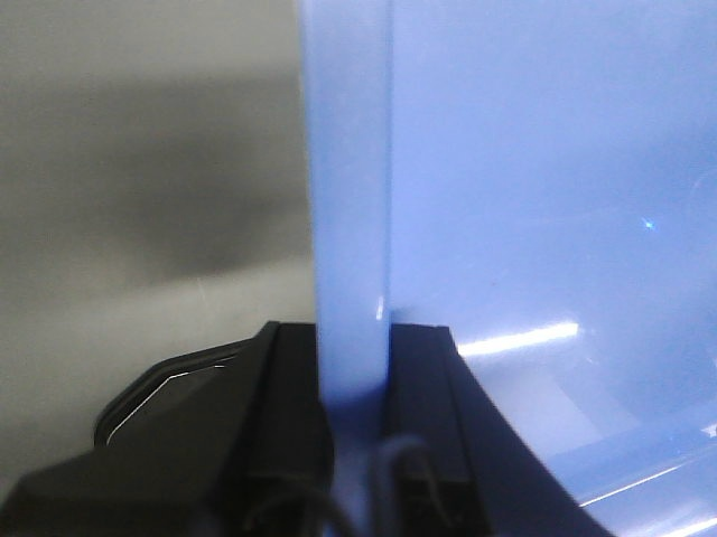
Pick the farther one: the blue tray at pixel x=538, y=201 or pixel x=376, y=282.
Of the blue tray at pixel x=538, y=201 and pixel x=376, y=282, the one farther from the camera is the blue tray at pixel x=538, y=201.
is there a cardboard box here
No
